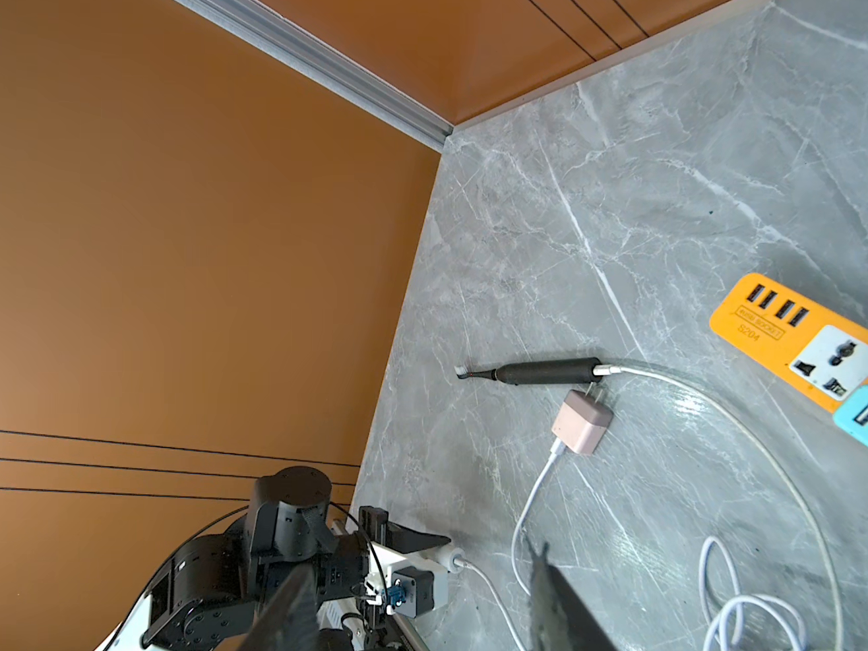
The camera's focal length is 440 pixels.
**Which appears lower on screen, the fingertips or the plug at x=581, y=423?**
The fingertips

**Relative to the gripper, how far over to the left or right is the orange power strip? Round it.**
Right: 0.25 m

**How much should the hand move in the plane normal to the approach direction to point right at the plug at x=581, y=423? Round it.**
Right: 0.15 m / down: 0.17 m

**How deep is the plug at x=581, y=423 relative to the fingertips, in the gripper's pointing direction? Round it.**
0.28 m

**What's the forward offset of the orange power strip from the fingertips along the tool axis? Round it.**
0.19 m

